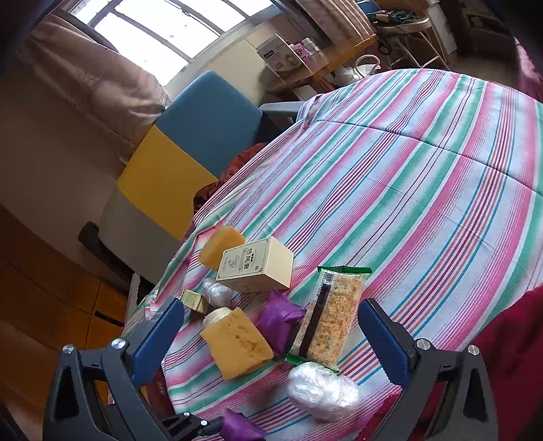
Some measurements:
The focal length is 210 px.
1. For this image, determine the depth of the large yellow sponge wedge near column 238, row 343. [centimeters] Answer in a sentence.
The large yellow sponge wedge near column 238, row 343 lies at roughly 19.7 cm from the camera.
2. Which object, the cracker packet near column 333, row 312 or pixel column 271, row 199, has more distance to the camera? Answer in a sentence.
In this photo, of the cracker packet near column 333, row 312 and pixel column 271, row 199, the more distant one is pixel column 271, row 199.
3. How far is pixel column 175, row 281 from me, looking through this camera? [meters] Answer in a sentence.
Pixel column 175, row 281 appears at a camera distance of 0.481 m.
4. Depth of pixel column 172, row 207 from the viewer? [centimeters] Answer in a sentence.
The range from the camera to pixel column 172, row 207 is 93.3 cm.
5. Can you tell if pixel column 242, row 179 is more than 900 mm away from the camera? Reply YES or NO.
NO
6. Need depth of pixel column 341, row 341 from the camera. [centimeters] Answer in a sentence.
Along the camera's viewing axis, pixel column 341, row 341 is 16.2 cm out.
